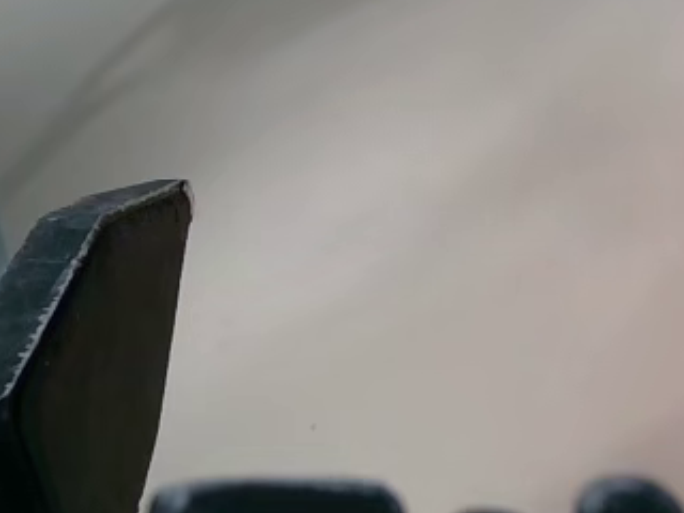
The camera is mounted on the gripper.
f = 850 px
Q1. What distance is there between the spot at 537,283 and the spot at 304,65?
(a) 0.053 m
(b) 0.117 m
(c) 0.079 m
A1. (b)

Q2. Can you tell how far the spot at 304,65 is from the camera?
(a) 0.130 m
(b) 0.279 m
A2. (b)

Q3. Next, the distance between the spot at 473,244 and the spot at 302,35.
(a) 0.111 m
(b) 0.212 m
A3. (a)

